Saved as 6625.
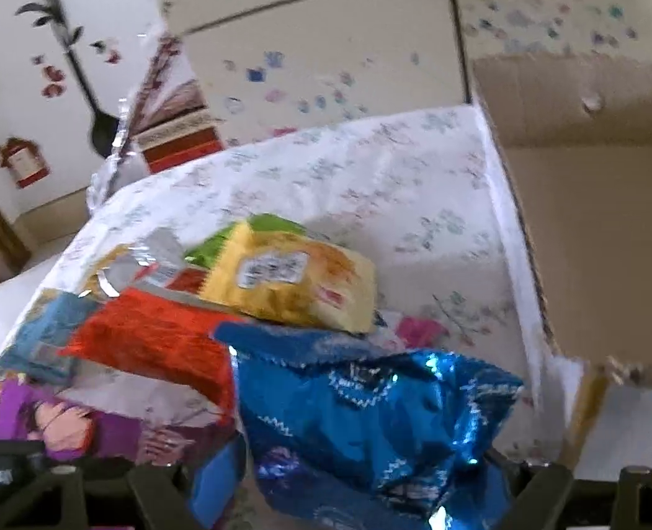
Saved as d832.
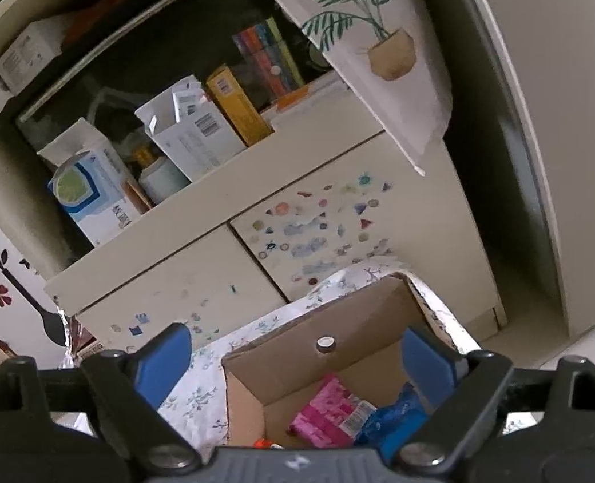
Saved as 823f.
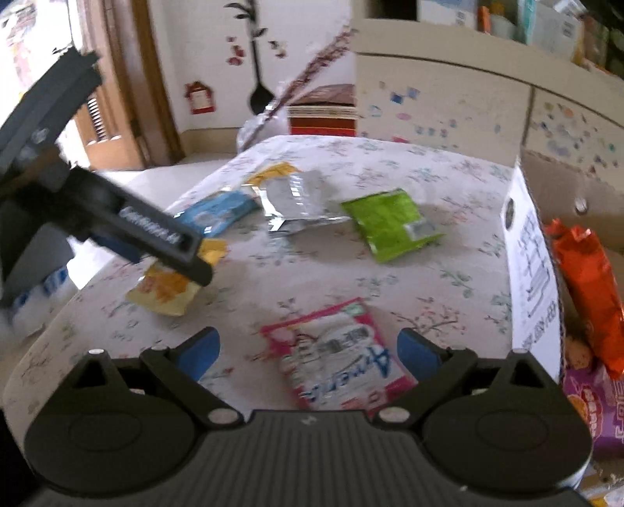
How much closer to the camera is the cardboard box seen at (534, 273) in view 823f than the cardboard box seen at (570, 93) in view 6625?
15.2 cm
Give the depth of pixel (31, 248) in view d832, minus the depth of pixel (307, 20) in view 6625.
10.2 cm
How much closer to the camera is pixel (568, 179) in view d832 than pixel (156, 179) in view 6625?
10.2 cm
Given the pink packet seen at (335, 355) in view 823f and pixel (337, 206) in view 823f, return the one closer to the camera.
the pink packet seen at (335, 355) in view 823f
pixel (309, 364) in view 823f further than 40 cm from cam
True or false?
false
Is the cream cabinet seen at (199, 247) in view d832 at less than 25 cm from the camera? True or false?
false
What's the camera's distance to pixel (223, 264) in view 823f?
25.2 cm
